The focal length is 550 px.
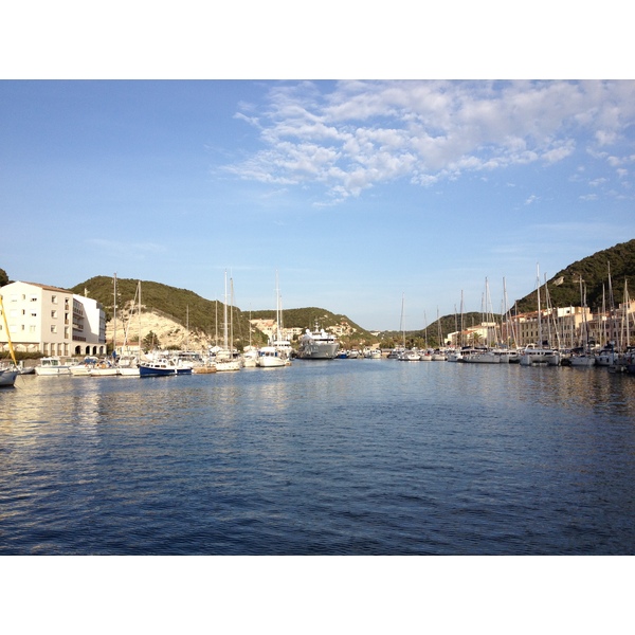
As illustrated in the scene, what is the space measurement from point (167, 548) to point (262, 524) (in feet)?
4.74

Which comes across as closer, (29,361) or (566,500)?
(566,500)

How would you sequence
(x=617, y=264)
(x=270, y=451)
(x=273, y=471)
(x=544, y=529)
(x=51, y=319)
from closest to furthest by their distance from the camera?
1. (x=544, y=529)
2. (x=273, y=471)
3. (x=270, y=451)
4. (x=51, y=319)
5. (x=617, y=264)

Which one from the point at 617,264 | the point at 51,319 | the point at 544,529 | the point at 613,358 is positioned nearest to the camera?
the point at 544,529

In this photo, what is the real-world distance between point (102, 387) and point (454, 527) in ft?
99.6

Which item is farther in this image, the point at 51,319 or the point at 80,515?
the point at 51,319

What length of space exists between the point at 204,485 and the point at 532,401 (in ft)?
59.6

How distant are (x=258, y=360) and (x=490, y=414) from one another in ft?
159

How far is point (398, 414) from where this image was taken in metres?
21.1

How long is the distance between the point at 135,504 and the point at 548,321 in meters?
70.5

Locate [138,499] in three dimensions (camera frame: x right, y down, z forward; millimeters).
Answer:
(-3116, 3152, 9516)

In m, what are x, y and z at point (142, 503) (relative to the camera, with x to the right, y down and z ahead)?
(-2.95, 3.13, 9.23)

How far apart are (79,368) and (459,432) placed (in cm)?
4110

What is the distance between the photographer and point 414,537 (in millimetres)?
7441

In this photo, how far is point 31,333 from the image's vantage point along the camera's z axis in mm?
56844

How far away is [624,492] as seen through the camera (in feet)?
31.4

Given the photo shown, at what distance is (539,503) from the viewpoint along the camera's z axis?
898 centimetres

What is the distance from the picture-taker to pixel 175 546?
7195 mm

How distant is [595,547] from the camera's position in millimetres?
7125

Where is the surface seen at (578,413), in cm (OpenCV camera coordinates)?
(952, 350, 2000)

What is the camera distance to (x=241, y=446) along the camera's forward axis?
571 inches

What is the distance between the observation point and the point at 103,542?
7.36m

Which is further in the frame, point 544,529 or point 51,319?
point 51,319
